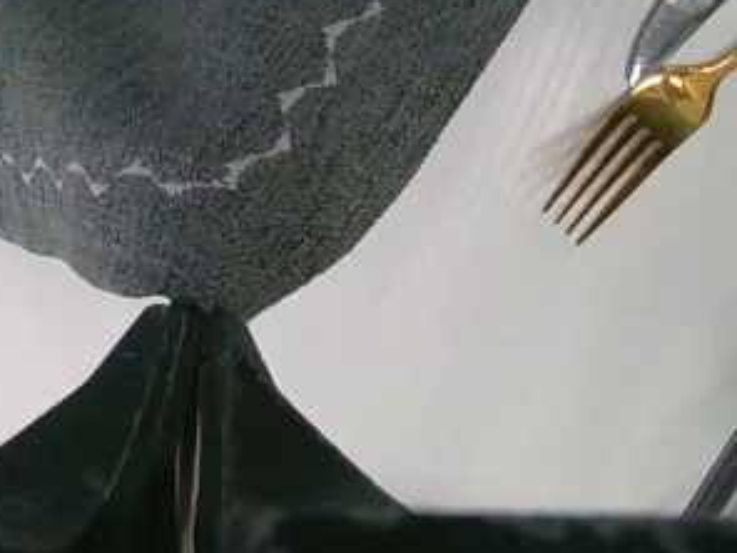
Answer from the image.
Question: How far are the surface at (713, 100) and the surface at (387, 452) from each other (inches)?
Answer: 7 inches

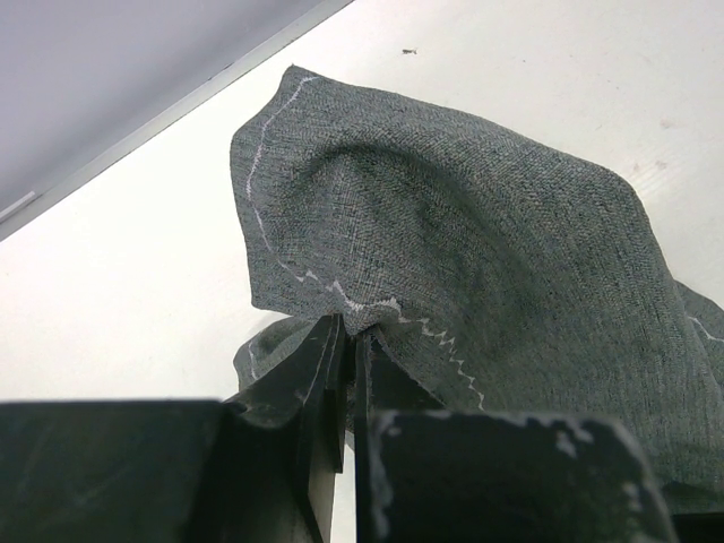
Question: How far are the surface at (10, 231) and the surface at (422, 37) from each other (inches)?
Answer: 16 inches

